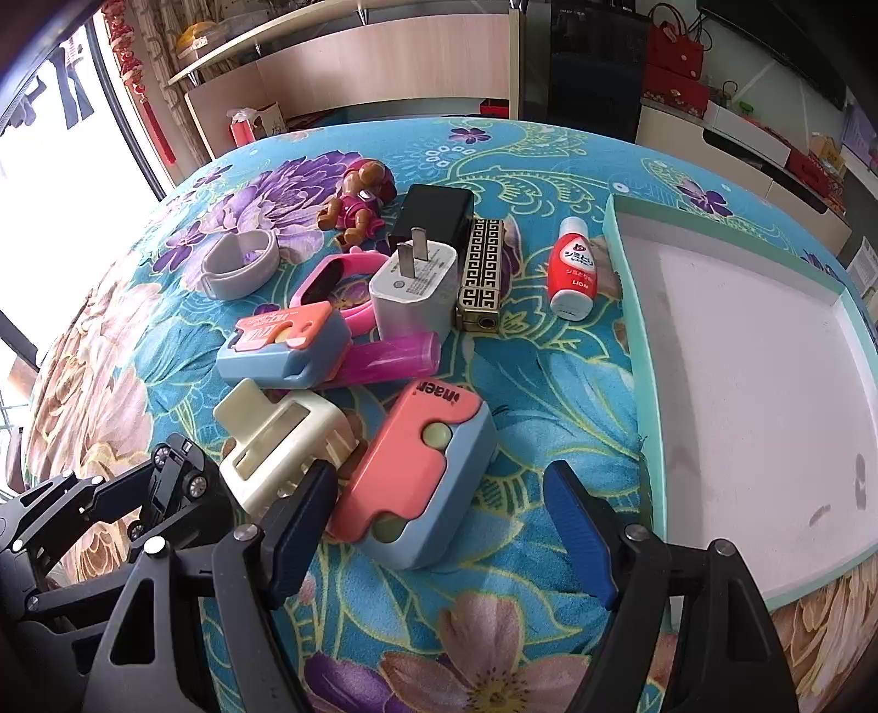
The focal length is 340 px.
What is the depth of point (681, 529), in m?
0.101
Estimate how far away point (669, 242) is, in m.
0.182
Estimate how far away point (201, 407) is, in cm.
15.0
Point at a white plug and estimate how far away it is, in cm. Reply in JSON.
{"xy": [412, 290], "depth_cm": 12.7}
